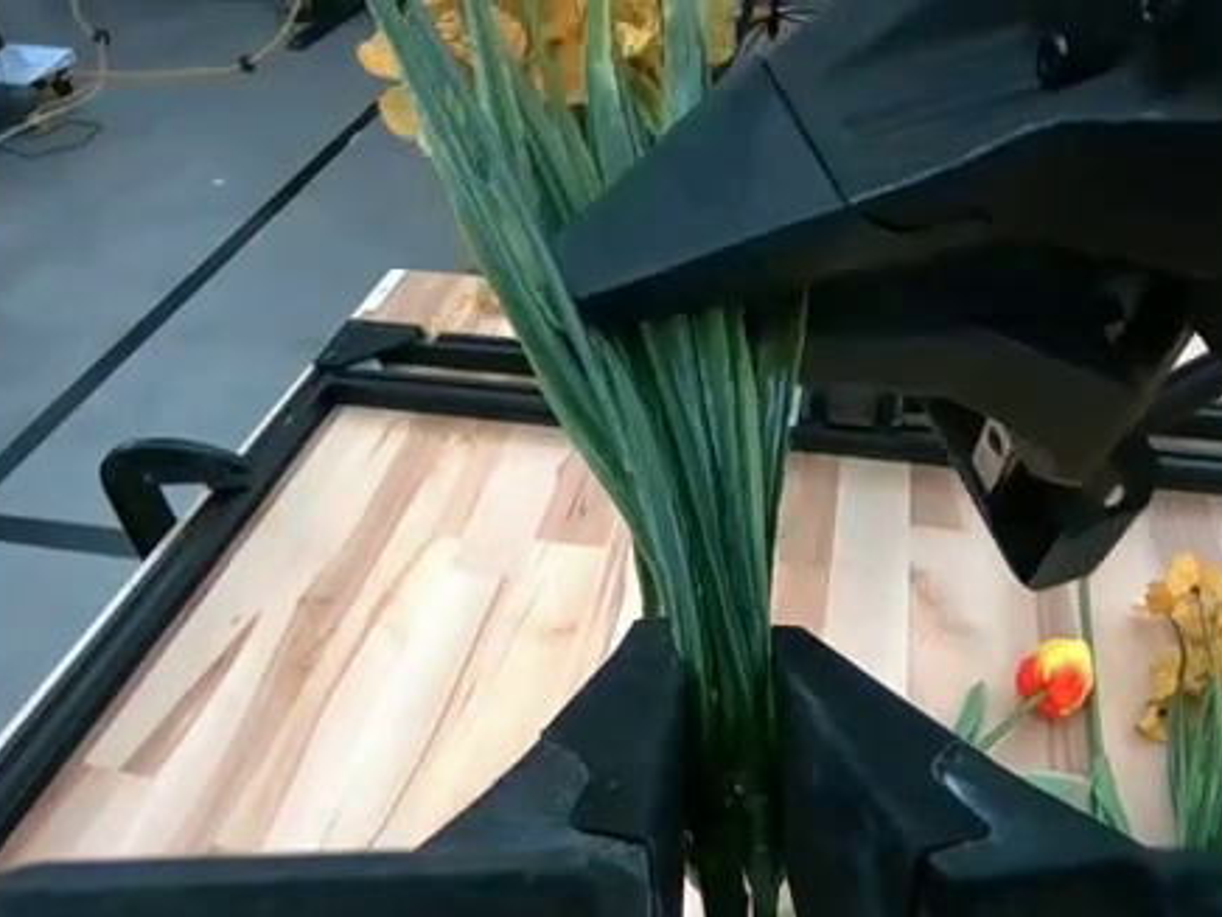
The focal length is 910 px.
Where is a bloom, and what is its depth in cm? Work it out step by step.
Position in the image: (1060, 668)
Endpoints: (1053, 640), (1053, 719)
Span in pixels = 719 - 640 = 79 px
True span ≈ 3.8 cm
Distance = focal length * true span / span in pixels = 910 * 3.8 / 79 = 43.8 cm
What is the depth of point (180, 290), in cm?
252.2
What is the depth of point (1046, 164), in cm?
9.6
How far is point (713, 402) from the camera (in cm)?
11.1
